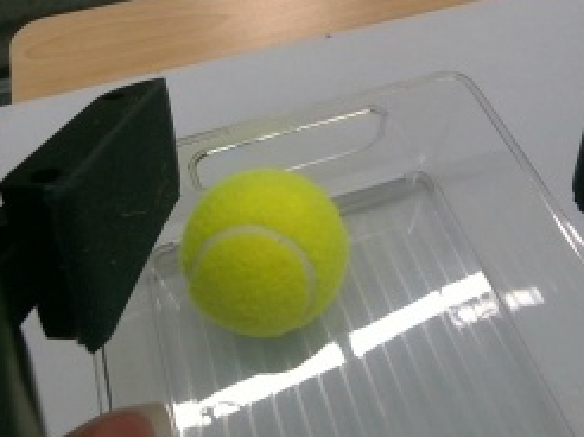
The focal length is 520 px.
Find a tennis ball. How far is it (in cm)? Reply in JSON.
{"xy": [264, 236], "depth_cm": 17.9}
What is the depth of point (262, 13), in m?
0.381
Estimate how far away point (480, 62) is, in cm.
33.1
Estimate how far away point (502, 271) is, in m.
0.249
